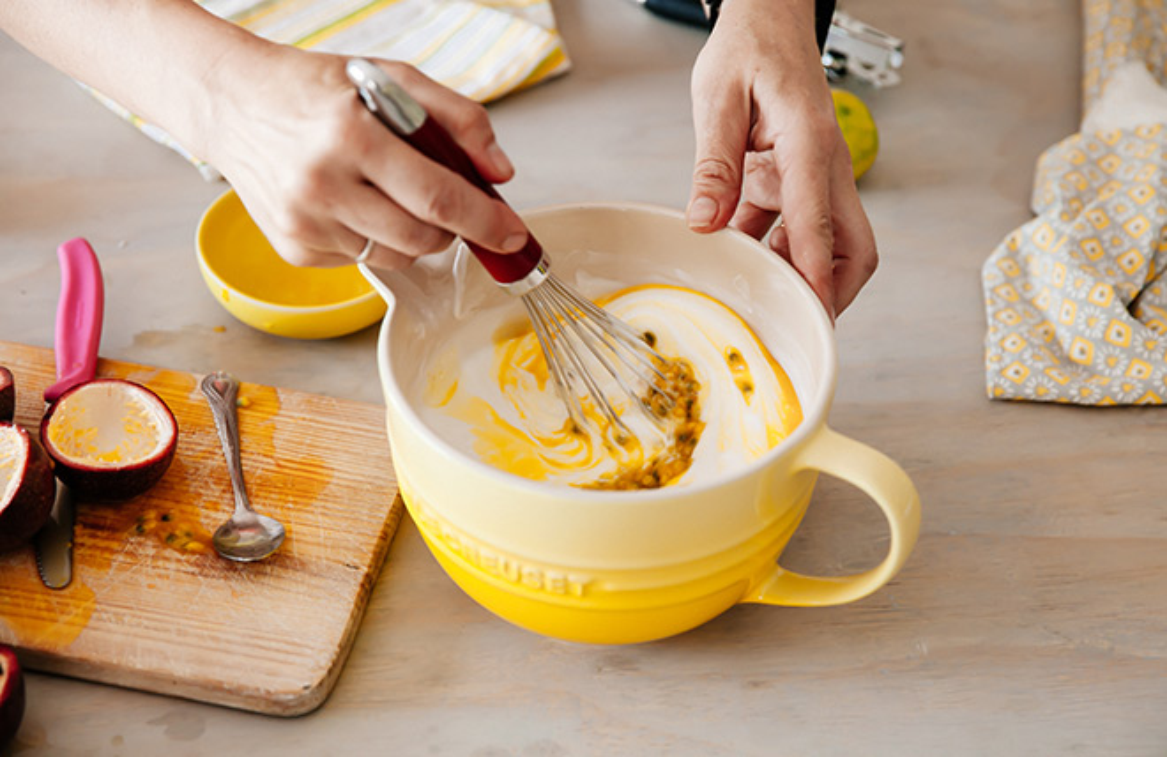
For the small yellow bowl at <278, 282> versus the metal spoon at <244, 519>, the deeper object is the small yellow bowl.
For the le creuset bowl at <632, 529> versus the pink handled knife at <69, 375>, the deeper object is the pink handled knife.
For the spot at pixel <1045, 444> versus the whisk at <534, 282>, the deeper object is the spot at pixel <1045, 444>.
